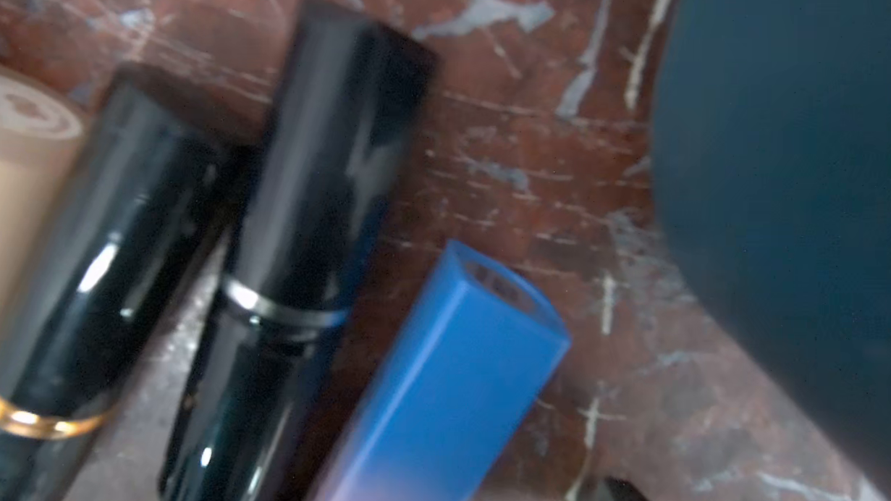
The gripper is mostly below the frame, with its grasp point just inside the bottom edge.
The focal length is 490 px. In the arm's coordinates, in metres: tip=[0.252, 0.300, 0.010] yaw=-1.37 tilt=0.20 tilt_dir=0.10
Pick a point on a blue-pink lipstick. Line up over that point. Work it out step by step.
Blue-pink lipstick: at (427, 401)
Spot straight below the gripper: (433, 497)
Error right in the image ~ -0.002 m
Error up in the image ~ 0.029 m
Image right, in the arm's axes = (cos(yaw), sin(yaw)) = (cos(-1.37), sin(-1.37)) = (0.199, -0.980)
Image up, in the arm's axes = (-sin(yaw), cos(yaw)) = (0.980, 0.199)
Move = error right * image right + error up * image up = -0.002 * (0.199, -0.980) + 0.029 * (0.980, 0.199) = (0.028, 0.008) m
Target = tip + move = (0.252, 0.300) + (0.028, 0.008) = (0.280, 0.308) m
Distance to move = sqrt(0.028**2 + 0.008**2) = 0.029 m
Lined up before the move (within 0.02 m)? 0.029 >= 0.02, so no
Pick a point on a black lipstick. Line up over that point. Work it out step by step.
Black lipstick: at (292, 266)
Spot straight below the gripper: (433, 497)
Error right in the image ~ -0.020 m
Error up in the image ~ 0.051 m
Image right, in the arm's axes = (cos(yaw), sin(yaw)) = (cos(-1.37), sin(-1.37)) = (0.199, -0.980)
Image up, in the arm's axes = (-sin(yaw), cos(yaw)) = (0.980, 0.199)
Move = error right * image right + error up * image up = -0.020 * (0.199, -0.980) + 0.051 * (0.980, 0.199) = (0.046, 0.030) m
Target = tip + move = (0.252, 0.300) + (0.046, 0.030) = (0.298, 0.330) m
Distance to move = sqrt(0.046**2 + 0.030**2) = 0.055 m
Lined up before the move (within 0.02 m)? 0.055 >= 0.02, so no
